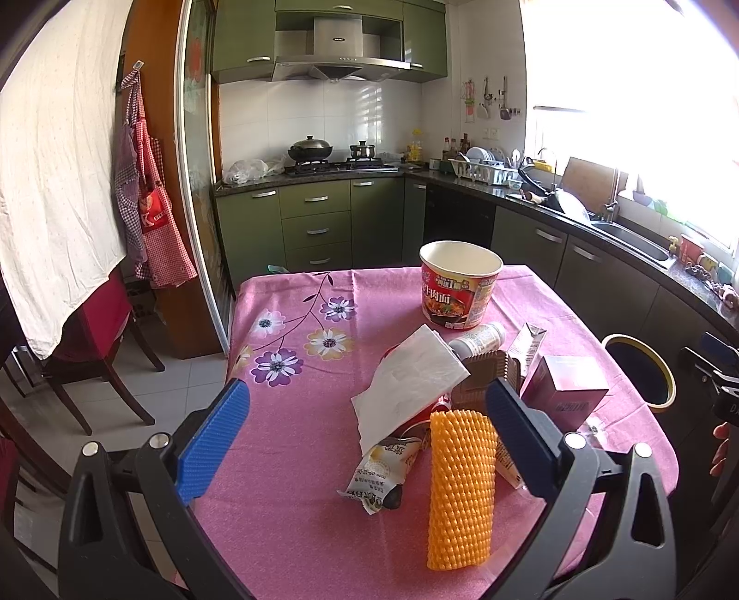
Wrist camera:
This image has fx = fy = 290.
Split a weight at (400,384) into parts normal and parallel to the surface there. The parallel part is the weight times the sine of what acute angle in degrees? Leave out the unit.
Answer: 30
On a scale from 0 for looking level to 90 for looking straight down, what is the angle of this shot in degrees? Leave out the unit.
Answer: 32
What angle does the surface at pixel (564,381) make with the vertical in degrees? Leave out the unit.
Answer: 86
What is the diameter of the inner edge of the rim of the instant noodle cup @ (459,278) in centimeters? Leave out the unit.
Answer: 12.4
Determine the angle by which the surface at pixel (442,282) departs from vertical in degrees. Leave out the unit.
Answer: 7
